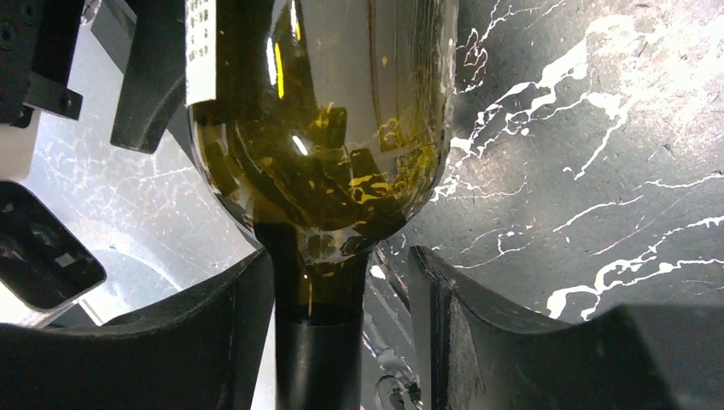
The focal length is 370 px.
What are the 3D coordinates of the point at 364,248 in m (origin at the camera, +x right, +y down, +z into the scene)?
(0.001, 0.011, 0.103)

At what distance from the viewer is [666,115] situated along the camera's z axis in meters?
0.20

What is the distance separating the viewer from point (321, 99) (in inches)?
3.11

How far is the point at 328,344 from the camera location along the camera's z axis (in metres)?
0.11

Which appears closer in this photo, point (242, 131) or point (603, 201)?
point (242, 131)

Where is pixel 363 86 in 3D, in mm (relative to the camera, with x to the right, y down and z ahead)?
(0, -26, 80)

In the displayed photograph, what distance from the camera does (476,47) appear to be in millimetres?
223

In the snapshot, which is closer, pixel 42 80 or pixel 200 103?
pixel 200 103

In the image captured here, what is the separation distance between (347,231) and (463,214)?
0.20m

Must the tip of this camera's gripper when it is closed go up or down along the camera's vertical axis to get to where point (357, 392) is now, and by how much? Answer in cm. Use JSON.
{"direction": "down", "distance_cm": 4.3}

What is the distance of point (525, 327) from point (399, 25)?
66mm

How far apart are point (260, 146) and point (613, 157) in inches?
8.61

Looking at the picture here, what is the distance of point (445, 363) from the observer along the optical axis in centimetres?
8.8

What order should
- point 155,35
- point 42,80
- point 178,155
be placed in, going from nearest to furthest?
point 42,80, point 155,35, point 178,155

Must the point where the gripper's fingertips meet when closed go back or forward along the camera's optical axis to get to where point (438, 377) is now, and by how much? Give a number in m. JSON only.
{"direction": "back", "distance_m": 0.055}

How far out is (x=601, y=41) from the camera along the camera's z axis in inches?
7.78

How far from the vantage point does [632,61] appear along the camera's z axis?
19.6 cm

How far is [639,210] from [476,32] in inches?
5.77

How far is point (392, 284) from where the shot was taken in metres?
0.33

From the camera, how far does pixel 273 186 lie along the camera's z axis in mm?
88

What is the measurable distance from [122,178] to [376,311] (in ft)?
1.10

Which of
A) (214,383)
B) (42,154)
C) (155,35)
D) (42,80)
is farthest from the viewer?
(42,154)

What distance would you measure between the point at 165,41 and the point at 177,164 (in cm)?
27.4

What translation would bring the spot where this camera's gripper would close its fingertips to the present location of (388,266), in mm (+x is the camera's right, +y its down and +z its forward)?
(30, 33, 173)

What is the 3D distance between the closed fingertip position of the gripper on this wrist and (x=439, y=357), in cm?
6.5

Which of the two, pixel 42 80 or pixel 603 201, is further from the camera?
pixel 603 201

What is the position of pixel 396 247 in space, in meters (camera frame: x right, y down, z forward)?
(0.028, 0.032, 0.309)
